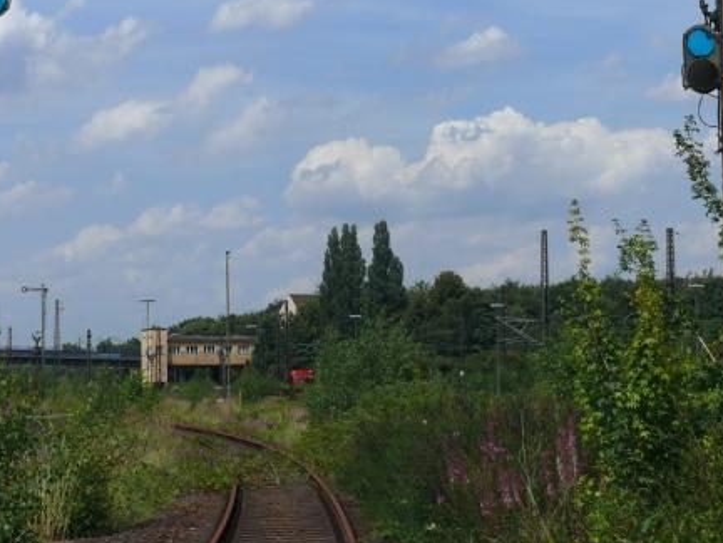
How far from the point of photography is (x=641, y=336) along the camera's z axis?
10987mm

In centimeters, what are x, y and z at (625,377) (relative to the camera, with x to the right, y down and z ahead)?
(186, 75, 1107)

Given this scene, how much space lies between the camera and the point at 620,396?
10936 mm

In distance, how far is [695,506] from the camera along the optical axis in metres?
10.1

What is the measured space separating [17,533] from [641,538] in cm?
571

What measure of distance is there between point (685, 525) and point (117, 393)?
37201 millimetres

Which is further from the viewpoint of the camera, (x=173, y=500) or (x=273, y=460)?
(x=273, y=460)

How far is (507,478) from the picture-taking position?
1288 centimetres

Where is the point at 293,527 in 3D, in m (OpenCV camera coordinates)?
(-0.91, 3.42, 21.11)

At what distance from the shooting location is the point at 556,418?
14.5 meters

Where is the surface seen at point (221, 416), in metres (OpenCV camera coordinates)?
(-5.69, 5.88, 63.83)

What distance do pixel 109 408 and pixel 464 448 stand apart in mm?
19054

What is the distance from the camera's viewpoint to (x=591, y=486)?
11.2 metres

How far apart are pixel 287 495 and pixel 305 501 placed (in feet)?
5.41

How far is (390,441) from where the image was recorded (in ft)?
69.8

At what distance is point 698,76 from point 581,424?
2.69 m

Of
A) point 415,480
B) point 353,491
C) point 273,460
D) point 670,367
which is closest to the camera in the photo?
point 670,367

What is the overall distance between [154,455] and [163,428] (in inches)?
353

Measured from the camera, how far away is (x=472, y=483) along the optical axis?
1388cm

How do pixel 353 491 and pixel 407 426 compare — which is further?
pixel 353 491

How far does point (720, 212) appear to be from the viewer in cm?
1136

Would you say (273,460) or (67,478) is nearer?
(67,478)

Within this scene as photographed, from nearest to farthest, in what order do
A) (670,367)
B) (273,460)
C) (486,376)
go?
1. (670,367)
2. (273,460)
3. (486,376)
